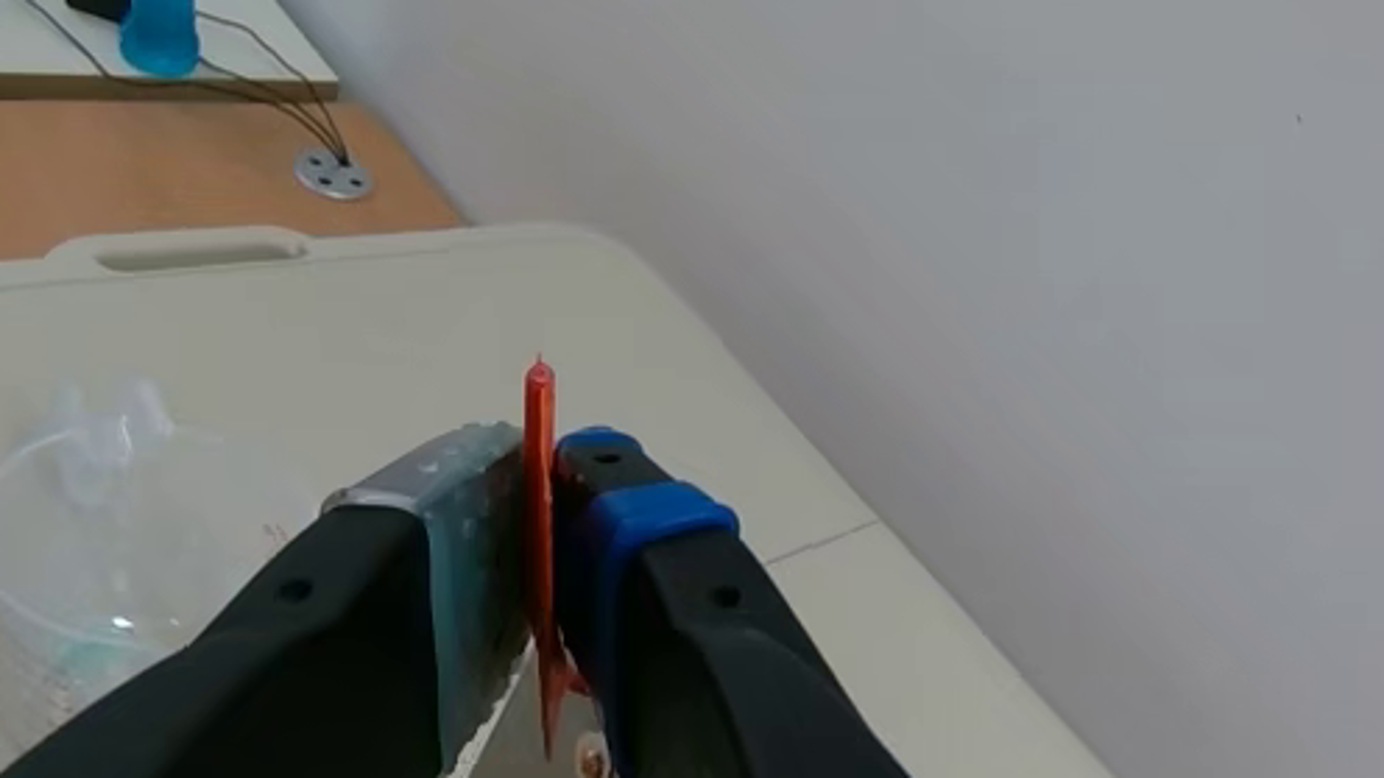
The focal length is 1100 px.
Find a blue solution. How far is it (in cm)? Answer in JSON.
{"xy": [160, 34], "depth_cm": 99.2}
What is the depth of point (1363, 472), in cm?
55.4
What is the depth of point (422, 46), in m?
1.04
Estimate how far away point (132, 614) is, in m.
0.39
